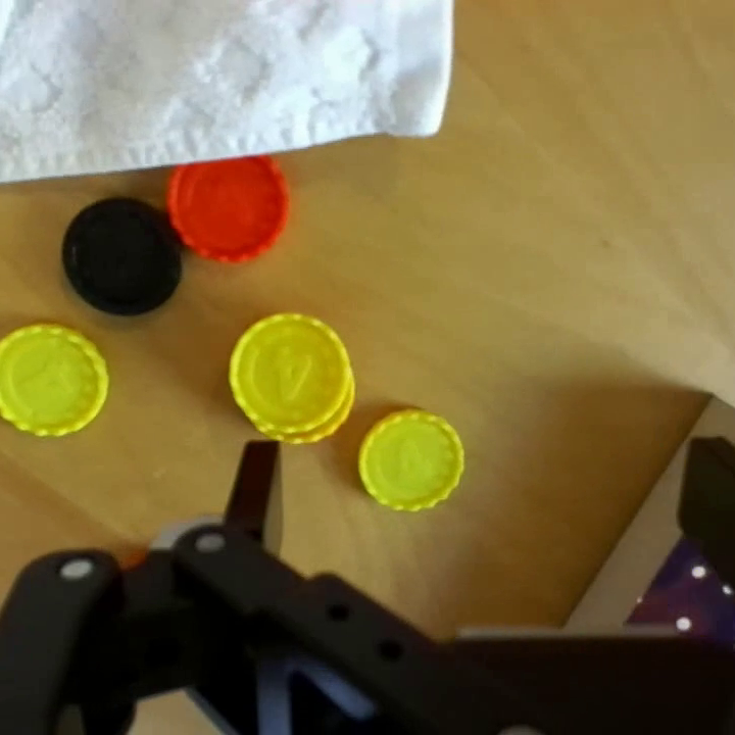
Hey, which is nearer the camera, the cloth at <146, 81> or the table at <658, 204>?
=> the cloth
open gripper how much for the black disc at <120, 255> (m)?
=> approximately 0.031 metres
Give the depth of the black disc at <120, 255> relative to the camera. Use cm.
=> approximately 20.0 centimetres
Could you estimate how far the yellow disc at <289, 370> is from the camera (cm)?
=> approximately 19.8 centimetres
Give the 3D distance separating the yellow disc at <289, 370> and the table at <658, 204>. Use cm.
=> approximately 11.4 centimetres
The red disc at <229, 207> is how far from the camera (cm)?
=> approximately 19.9 centimetres
